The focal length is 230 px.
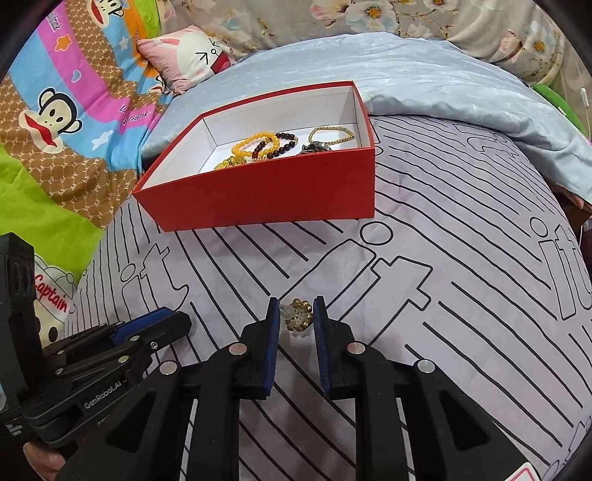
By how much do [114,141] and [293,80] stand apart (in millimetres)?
443

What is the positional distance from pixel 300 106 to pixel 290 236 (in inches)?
7.90

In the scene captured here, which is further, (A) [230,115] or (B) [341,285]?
(A) [230,115]

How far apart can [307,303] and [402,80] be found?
0.401 m

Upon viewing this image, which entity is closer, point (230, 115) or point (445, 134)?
point (445, 134)

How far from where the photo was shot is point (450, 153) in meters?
0.204

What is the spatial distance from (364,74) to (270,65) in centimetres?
38.7

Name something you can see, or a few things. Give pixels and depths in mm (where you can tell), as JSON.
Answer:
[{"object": "dark bead bracelet", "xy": [288, 145]}, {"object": "pink rabbit pillow", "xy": [192, 56]}, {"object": "gold chain bracelet", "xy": [333, 132]}, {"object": "yellow bead bracelet", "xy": [255, 143]}, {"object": "cartoon blanket", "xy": [56, 111]}, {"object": "red box", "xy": [266, 196], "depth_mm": 174}]

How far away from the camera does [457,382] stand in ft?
0.316

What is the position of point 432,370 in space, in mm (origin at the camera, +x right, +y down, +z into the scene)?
(46, 41, 60)

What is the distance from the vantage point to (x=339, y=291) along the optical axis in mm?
153

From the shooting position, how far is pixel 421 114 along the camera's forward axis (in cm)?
25.5

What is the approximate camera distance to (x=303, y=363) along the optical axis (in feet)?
0.432

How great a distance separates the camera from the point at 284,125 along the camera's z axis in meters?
0.295

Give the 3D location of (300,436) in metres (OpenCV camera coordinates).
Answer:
(0.002, 0.114, 0.104)

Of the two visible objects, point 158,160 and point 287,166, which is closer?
point 287,166

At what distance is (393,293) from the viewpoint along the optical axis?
142 mm

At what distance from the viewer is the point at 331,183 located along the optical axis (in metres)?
0.156
